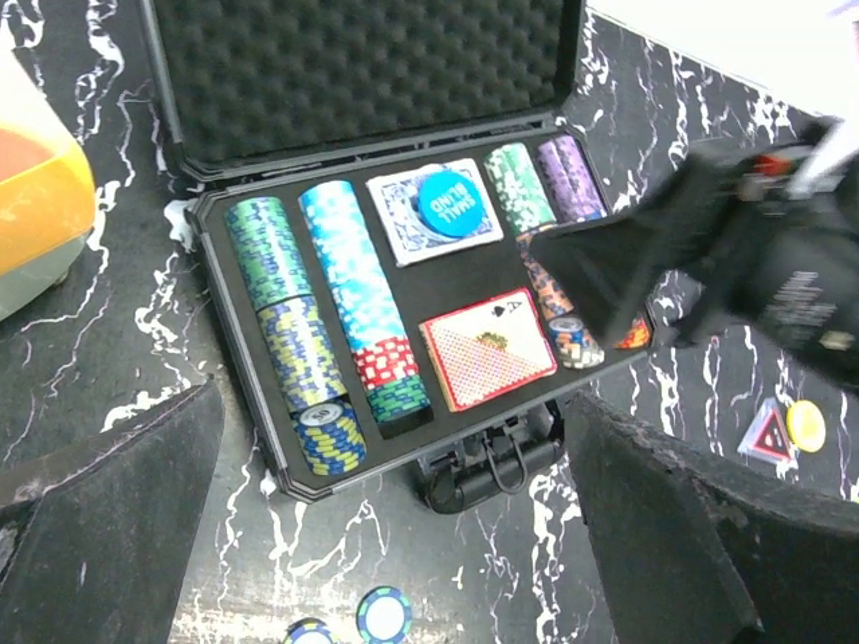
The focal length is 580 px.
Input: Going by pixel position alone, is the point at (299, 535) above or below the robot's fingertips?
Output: below
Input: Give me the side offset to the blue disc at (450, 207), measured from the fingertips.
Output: right by 1.5 inches
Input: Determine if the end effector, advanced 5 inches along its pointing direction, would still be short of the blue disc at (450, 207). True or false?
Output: true
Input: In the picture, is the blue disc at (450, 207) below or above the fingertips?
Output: above
